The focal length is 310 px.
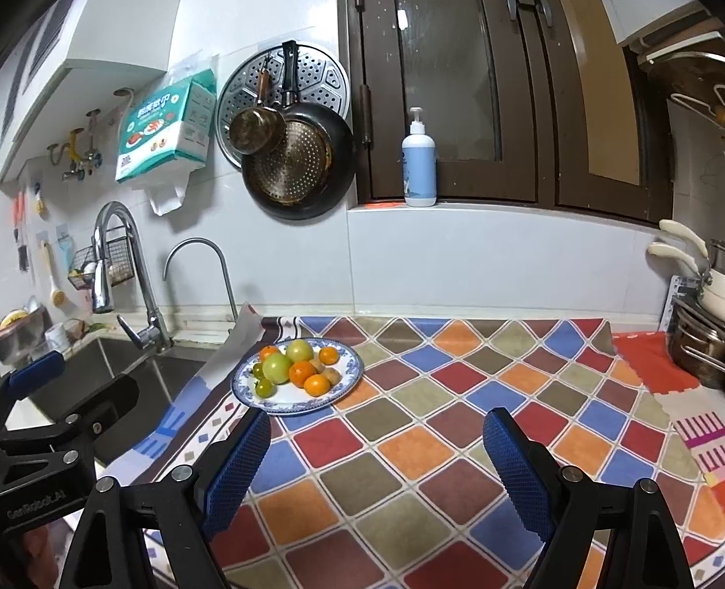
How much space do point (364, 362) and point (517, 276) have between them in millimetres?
328

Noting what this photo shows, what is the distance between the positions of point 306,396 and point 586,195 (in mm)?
665

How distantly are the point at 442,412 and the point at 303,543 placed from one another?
249mm

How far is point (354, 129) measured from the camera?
0.54 m

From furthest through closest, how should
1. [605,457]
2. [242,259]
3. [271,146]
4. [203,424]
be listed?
[242,259] > [271,146] > [203,424] > [605,457]

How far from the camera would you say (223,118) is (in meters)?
0.52

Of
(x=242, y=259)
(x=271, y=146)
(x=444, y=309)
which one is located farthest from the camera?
(x=242, y=259)

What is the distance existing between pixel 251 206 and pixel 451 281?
0.43m

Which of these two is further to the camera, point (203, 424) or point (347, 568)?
point (203, 424)

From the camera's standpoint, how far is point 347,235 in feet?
1.86

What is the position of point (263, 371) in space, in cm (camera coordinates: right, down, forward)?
(-15.9, 12.0, 46.0)

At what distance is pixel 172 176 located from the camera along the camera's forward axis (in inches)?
20.19

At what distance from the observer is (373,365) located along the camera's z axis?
507 mm

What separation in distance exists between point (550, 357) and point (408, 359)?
0.874 ft

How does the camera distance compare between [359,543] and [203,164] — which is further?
[203,164]

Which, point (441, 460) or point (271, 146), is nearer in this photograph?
point (441, 460)

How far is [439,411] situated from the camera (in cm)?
38.4

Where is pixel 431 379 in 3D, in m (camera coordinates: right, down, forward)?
(0.109, 0.132, 0.456)

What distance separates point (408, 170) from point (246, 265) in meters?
0.39

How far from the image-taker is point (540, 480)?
6.0 centimetres

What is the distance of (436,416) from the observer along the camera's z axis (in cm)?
37.5

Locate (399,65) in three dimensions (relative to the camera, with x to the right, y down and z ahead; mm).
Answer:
(68, -470, 490)

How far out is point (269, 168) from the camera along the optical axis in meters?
0.50
